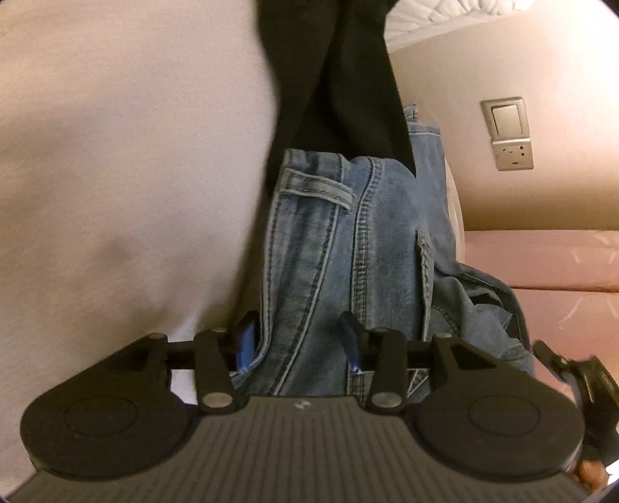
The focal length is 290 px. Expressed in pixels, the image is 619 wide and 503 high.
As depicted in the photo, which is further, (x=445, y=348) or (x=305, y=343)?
(x=305, y=343)

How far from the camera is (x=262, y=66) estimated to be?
0.353ft

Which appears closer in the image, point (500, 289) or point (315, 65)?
point (315, 65)

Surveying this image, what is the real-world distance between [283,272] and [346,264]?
35mm

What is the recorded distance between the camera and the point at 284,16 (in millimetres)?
95

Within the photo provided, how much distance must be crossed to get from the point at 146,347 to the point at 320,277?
9.2cm

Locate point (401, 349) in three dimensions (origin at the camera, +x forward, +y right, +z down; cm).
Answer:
(8.3, 3.0, 3.2)

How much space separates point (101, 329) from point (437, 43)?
0.543 metres

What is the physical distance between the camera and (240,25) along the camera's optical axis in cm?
8.5

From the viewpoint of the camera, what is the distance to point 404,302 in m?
0.160

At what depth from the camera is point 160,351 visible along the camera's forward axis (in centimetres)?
7.7

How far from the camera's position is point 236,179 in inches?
4.91

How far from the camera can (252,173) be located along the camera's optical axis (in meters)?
0.134

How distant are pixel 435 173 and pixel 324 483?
0.451 meters

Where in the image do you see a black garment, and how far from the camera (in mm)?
(333, 77), 154 mm

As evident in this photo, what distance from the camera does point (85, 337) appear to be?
0.073 meters

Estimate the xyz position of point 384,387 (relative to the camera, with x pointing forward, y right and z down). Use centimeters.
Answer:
(6.3, 1.9, 3.4)

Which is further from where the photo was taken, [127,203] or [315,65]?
[315,65]
